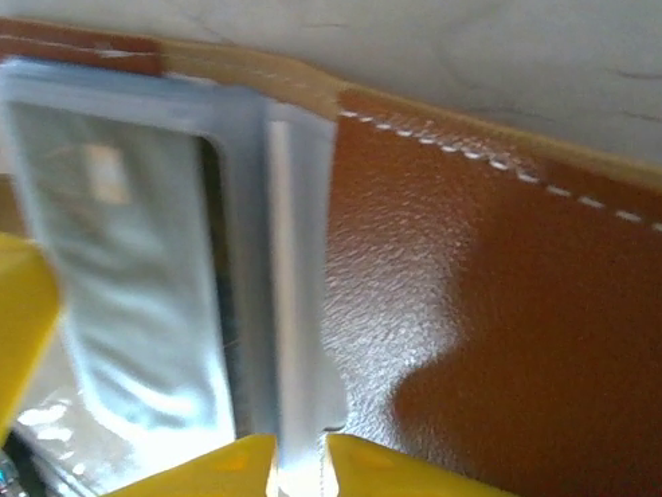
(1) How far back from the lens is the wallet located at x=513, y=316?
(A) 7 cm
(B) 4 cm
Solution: A
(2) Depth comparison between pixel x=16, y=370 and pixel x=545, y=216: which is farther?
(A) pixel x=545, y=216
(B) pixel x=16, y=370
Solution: B
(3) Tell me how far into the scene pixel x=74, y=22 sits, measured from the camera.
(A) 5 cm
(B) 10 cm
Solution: B
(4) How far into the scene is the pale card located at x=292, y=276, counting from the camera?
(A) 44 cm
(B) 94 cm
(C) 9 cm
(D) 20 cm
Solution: C
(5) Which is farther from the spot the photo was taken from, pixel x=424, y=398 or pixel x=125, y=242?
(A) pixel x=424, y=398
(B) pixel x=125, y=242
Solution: B
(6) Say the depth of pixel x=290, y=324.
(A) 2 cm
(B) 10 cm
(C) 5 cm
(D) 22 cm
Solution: B
